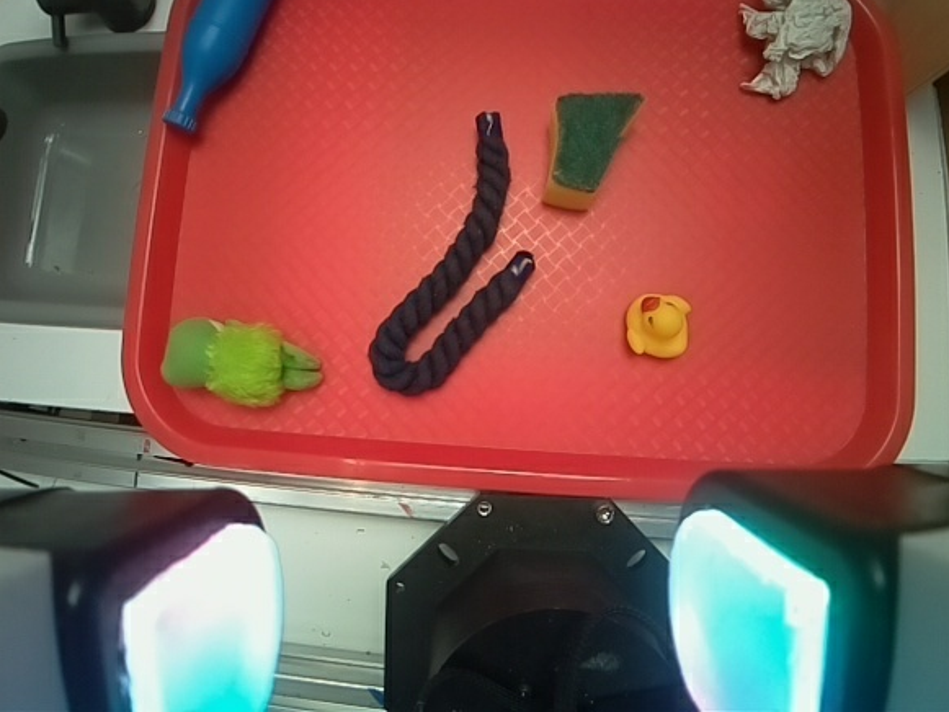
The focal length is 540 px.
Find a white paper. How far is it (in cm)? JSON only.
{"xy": [797, 26], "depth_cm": 26.6}
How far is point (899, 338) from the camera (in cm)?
25.9
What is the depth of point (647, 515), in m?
0.263
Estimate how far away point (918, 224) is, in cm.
28.4
